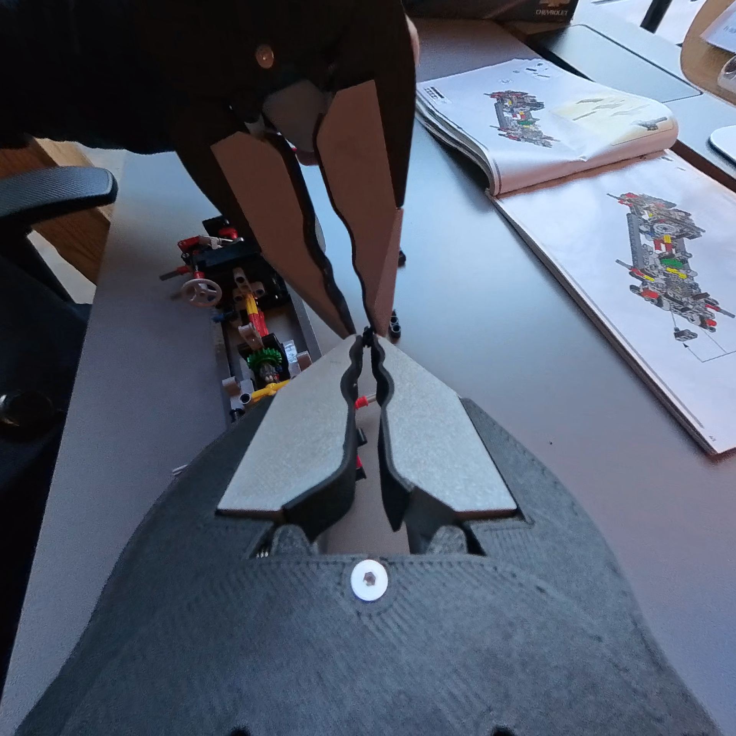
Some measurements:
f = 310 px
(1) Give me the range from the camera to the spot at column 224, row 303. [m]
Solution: 0.23 m
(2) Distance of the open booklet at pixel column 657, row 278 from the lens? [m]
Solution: 0.24 m
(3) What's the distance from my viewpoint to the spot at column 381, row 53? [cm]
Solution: 10 cm
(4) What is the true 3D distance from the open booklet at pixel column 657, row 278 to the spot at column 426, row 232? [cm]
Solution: 18 cm
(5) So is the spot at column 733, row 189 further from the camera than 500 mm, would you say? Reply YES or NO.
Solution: NO
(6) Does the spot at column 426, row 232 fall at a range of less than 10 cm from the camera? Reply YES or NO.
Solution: NO
